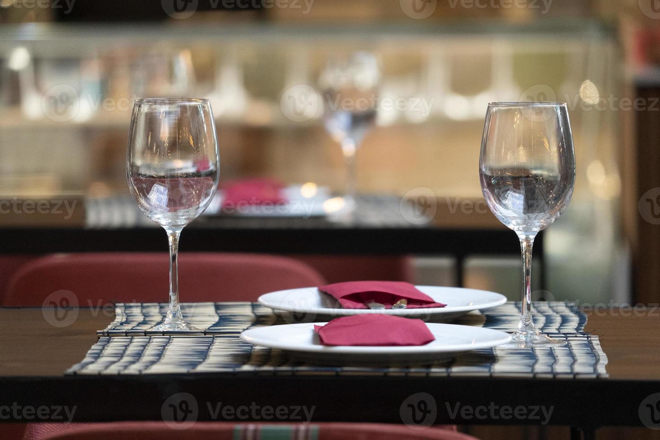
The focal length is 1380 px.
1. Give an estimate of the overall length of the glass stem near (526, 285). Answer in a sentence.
It measures roughly 0.09 m.
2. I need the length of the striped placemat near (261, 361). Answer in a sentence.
It's 0.46 m long.
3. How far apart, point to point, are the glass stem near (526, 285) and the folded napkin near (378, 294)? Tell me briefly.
Around 0.17 m.
